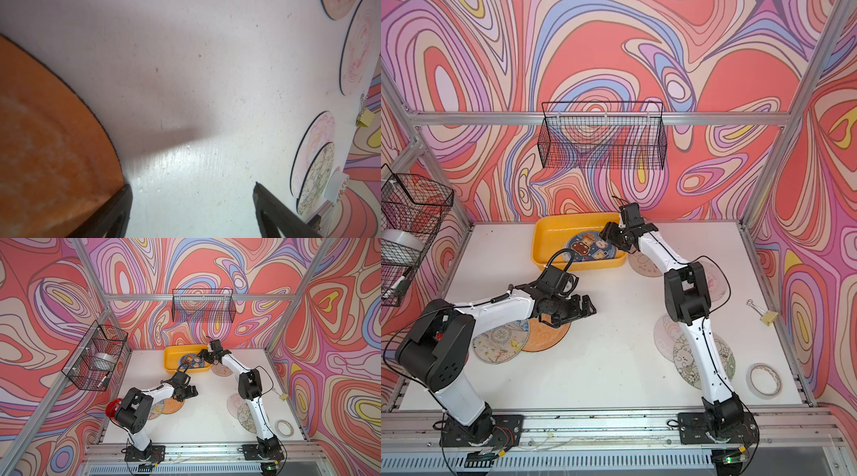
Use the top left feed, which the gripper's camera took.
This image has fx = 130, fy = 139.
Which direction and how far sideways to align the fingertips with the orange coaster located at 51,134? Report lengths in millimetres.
left by 71 millimetres
